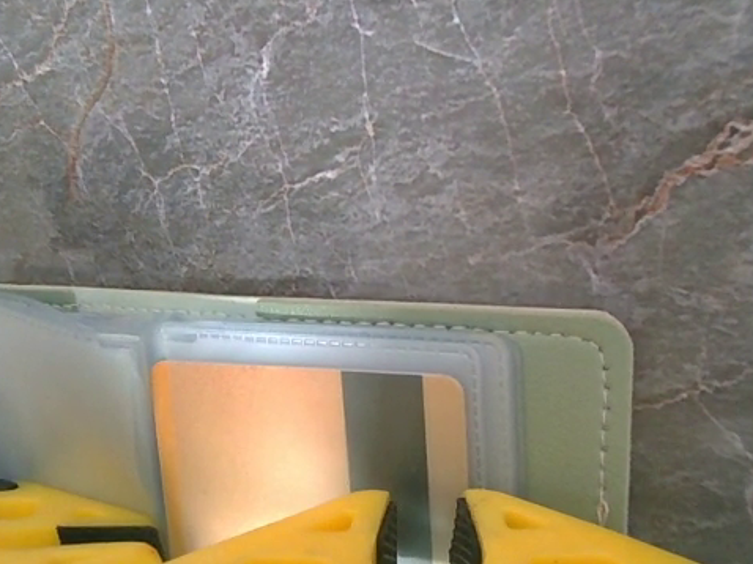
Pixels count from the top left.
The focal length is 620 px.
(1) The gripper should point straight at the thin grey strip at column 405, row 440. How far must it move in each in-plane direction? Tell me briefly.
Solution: Go 0.4 cm left and 1.1 cm up.
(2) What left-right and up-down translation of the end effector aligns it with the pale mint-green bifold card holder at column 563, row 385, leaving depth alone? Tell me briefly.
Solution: Adjust 1.9 cm right and 2.2 cm up.
